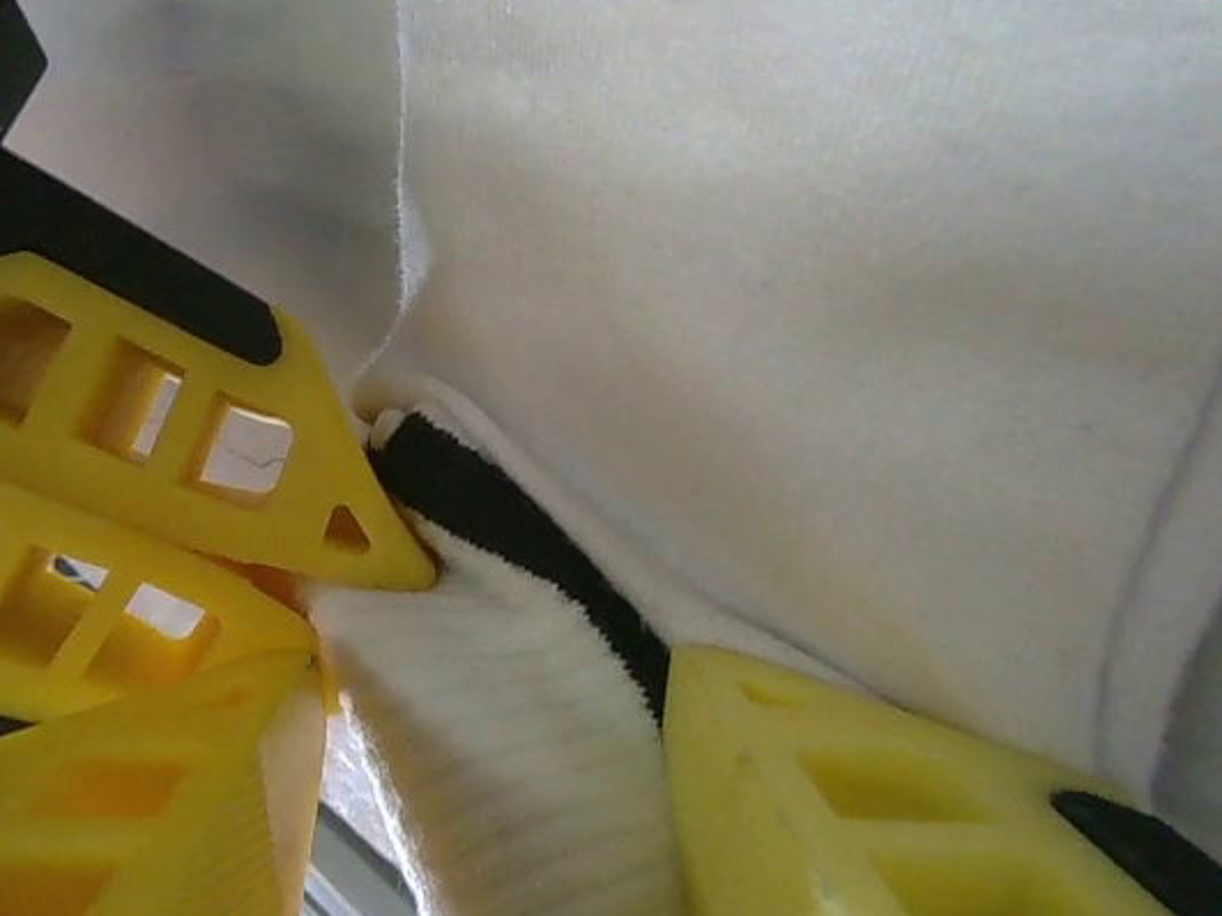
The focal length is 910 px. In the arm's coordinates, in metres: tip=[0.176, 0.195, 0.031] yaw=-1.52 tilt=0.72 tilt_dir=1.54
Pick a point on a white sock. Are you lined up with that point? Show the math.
White sock: pixel (523, 751)
Spot straight below the gripper: (496, 693)
Gap right in the image: about 0.006 m
Gap up in the image: about -0.001 m
Image right, in the arm's axes = (cos(yaw), sin(yaw)) = (cos(-1.52), sin(-1.52)) = (0.051, -0.999)
Image up, in the arm's axes = (-sin(yaw), cos(yaw)) = (0.999, 0.051)
Move = gap right * image right + gap up * image up = 0.006 * (0.051, -0.999) + (-0.001) * (0.999, 0.051) = (-0.001, -0.006) m
New position = tip + move = (0.176, 0.195) + (-0.001, -0.006) = (0.175, 0.189) m
Distance to move = sqrt((-0.001)^2 + (-0.006)^2) = 0.006 m
Lined up (within 0.02 m)? 0.006 < 0.02, so yes
